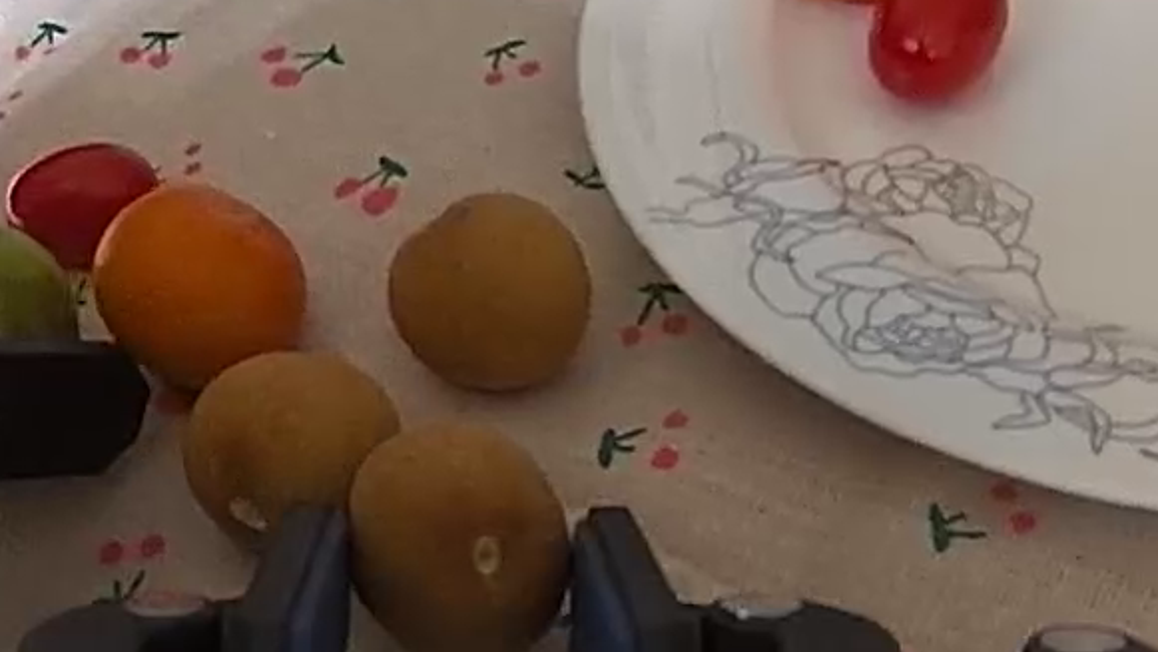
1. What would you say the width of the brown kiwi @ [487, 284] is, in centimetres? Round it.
3 cm
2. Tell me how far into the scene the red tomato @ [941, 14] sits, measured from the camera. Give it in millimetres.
219 mm
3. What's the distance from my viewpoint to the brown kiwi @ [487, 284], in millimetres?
198 mm
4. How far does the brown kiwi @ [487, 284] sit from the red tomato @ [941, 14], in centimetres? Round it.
8 cm
